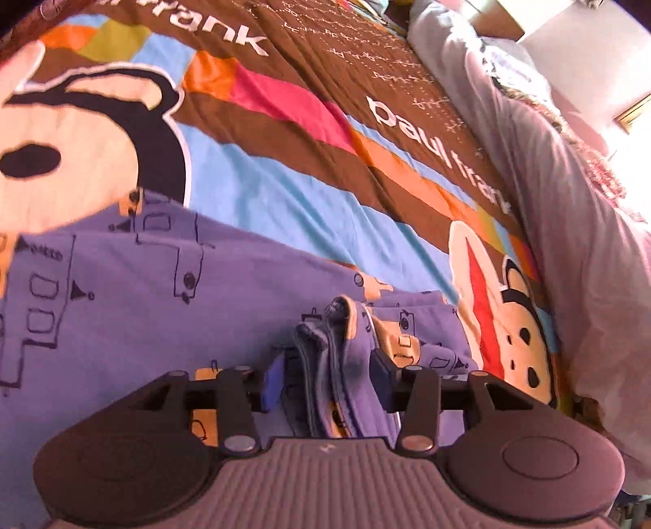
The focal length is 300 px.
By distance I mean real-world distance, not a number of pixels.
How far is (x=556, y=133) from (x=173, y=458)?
0.856 metres

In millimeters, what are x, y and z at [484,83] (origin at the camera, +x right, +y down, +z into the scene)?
(439, -561, 631)

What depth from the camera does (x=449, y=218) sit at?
1.215ft

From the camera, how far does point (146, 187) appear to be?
0.151 metres

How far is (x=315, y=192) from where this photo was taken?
23.9 centimetres

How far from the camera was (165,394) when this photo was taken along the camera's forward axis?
0.078 meters

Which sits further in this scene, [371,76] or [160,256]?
[371,76]

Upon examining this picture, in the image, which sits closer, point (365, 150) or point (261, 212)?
point (261, 212)

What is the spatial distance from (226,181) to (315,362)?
137 millimetres

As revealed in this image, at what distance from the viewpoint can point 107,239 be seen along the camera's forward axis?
0.114 m

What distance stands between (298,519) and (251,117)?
0.921 feet

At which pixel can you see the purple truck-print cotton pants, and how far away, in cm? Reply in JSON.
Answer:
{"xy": [122, 293], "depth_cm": 11.3}

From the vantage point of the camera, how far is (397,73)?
0.553m

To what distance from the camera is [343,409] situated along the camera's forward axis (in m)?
0.137

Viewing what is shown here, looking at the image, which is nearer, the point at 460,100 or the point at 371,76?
the point at 371,76

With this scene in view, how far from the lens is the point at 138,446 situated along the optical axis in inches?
2.05

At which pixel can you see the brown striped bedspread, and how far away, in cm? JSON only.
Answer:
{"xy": [309, 134], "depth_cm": 26.5}

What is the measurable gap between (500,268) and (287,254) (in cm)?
36.3

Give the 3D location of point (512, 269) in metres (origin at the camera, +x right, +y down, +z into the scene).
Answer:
(0.306, -0.022, 0.440)
